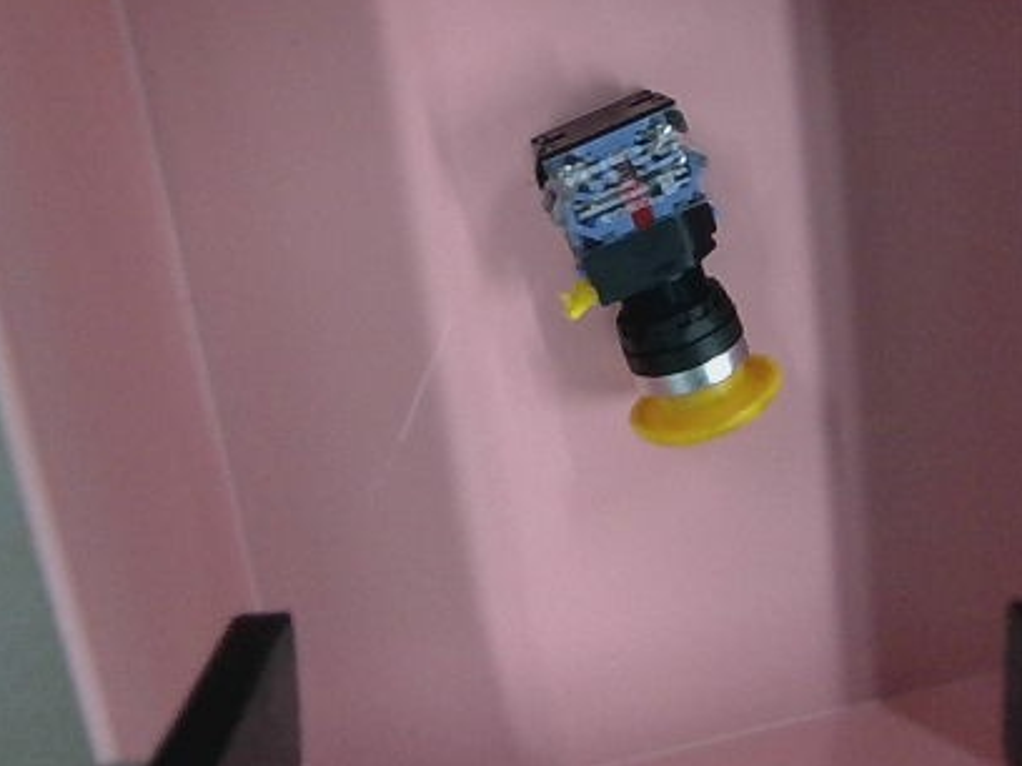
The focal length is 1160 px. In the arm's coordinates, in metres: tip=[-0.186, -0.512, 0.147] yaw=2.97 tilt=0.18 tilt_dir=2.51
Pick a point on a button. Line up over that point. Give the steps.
Button: at (650, 271)
Where the gripper would land: (517, 346)
Error right in the picture ≈ 0.027 m
Error up in the picture ≈ 0.025 m
Picture right, in the arm's axes = (cos(yaw), sin(yaw)) = (cos(2.97), sin(2.97)) = (-0.985, 0.171)
Picture up, in the arm's axes = (-sin(yaw), cos(yaw)) = (-0.171, -0.985)
Move = error right · picture right + error up · picture up = 0.027 · (-0.985, 0.171) + 0.025 · (-0.171, -0.985) = (-0.031, -0.020) m
Goal = tip + move = (-0.186, -0.512) + (-0.031, -0.020) = (-0.217, -0.532) m
Distance to move = √((-0.031)² + (-0.020)²) = 0.037 m
Already lined up (within 0.02 m)? 0.037 ≥ 0.02, so no
